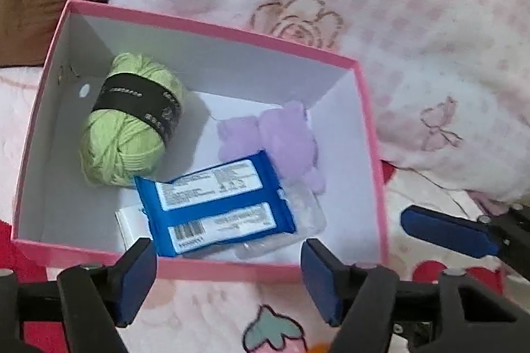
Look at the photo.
Query: To separate the blue packet at (233,202) from the green yarn ball at (121,148) by inserting the gripper between them, on which side of the blue packet at (233,202) does it enter in the image, left or right?
Result: Left
Query: To push the green yarn ball at (121,148) off the nearer of the photo's left and right edges, which side of it do I poke, left or right?
Result: Right
